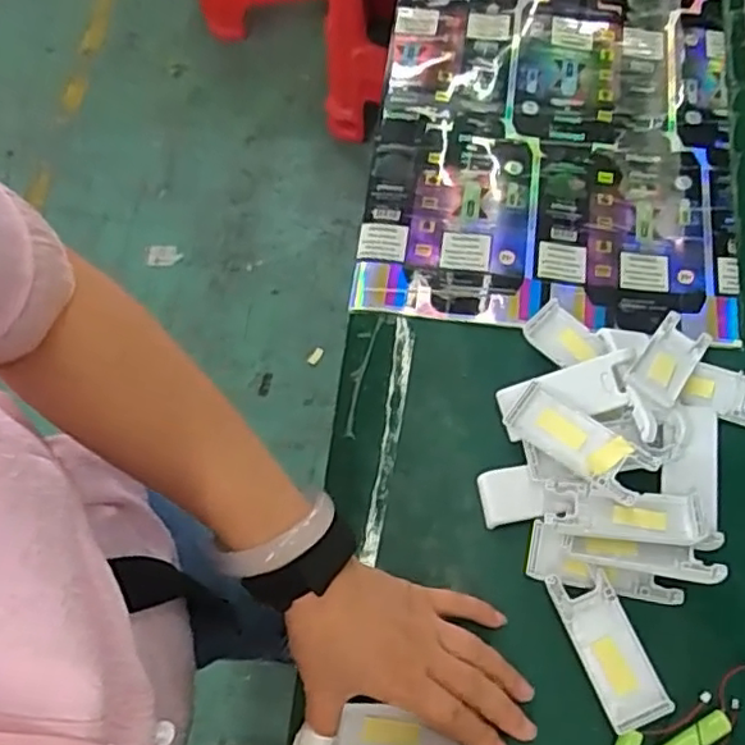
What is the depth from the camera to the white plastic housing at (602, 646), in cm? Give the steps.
Edges: (555, 577), (632, 731)
Physical size across the view ≈ 11.2 cm
Size in the image = √((632 − 555)² + (731 − 577)²) = 172 px
Focal length ≈ 710 px
Distance from the camera = focal length × physical size / size in the image = 710 × 11.2 / 172 = 46.2 cm
